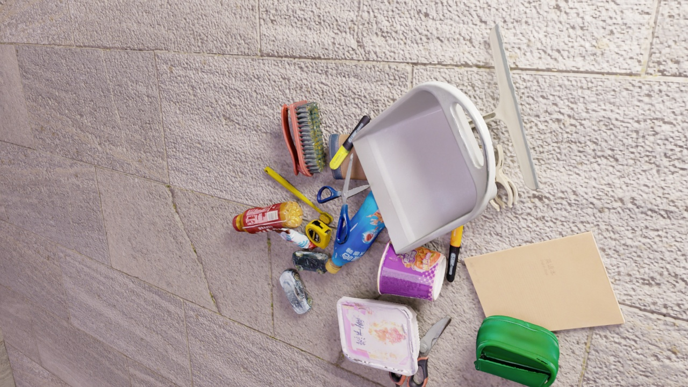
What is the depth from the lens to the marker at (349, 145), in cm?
88.2
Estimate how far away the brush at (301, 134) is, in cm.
94.9
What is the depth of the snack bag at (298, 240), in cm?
102.2
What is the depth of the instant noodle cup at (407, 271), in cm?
87.1
